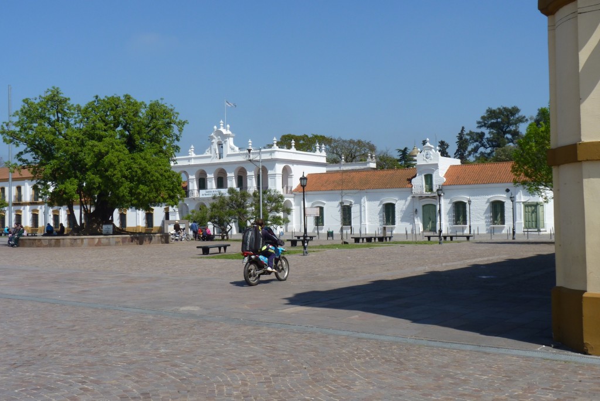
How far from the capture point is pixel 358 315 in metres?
10.2

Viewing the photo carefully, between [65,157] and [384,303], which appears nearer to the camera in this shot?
[384,303]

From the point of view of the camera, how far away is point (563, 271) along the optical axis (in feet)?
25.3

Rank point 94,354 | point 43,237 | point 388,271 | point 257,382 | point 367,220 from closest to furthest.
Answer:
point 257,382, point 94,354, point 388,271, point 43,237, point 367,220

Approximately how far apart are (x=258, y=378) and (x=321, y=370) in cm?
71

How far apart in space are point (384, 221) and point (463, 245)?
24.8 m

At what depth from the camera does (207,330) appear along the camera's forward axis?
30.1 feet

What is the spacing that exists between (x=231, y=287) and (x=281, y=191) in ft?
154

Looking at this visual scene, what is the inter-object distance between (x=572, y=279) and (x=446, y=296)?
487cm

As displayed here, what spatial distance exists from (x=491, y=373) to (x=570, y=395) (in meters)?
0.94

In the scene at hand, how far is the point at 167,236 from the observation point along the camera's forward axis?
133ft

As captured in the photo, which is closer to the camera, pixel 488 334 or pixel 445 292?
pixel 488 334

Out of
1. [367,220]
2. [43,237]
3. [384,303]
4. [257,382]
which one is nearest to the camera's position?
[257,382]

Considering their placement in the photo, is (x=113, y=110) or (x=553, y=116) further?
(x=113, y=110)

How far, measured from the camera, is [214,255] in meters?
26.1

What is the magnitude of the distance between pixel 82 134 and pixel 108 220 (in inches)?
234

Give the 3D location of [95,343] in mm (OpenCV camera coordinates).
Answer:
(-2597, 1817, 8195)

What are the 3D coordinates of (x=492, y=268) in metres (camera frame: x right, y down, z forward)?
(5.41, 1.90, 18.16)

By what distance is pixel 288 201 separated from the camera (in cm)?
6134

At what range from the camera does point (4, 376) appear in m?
6.44

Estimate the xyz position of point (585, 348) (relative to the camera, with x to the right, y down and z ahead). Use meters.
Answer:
(3.17, 1.65, 7.19)

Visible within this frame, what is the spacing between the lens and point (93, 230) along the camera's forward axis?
39812mm

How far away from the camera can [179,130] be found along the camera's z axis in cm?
4169
